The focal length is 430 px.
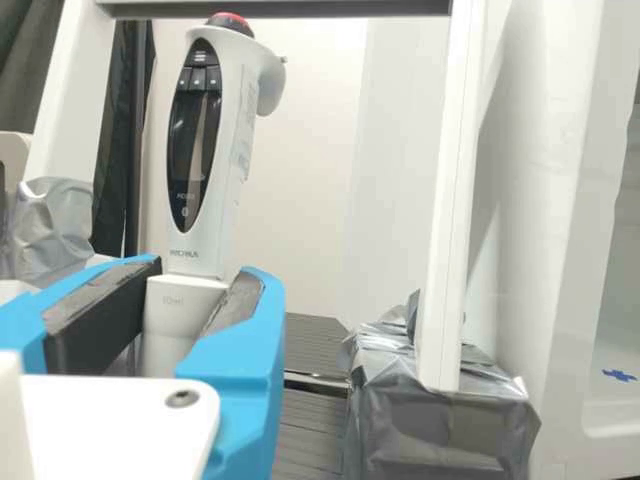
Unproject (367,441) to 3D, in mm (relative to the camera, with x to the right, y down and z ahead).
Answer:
(23, 107, 233)

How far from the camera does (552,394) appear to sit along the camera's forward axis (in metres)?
0.261

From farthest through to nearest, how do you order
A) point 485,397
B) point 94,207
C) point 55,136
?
1. point 94,207
2. point 55,136
3. point 485,397

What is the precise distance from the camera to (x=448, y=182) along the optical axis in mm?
244

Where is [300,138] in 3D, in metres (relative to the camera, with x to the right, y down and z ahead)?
(-0.059, -0.256, 1.097)

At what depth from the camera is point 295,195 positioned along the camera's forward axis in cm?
110.2

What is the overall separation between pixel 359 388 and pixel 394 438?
31mm

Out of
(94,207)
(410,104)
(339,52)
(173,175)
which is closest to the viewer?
(173,175)

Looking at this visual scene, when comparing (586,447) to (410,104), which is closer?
(586,447)

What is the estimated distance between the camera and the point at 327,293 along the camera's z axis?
107.7 centimetres

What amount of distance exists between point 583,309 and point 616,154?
9.0 centimetres

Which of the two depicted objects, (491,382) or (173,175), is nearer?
(173,175)

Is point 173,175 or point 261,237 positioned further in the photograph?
point 261,237

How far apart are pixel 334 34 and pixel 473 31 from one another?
89.7cm

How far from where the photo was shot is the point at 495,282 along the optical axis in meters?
0.295

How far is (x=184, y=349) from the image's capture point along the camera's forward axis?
0.123 m

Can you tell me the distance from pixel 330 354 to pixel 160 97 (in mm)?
957

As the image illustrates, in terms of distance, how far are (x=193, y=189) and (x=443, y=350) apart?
16.0 centimetres

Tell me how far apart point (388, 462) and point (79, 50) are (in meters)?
0.333

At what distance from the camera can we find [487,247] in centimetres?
30.5

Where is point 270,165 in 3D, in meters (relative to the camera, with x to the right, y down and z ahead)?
(-0.138, -0.191, 1.117)

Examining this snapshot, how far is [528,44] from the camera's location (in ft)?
0.928

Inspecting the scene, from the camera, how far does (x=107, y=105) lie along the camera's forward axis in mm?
1180
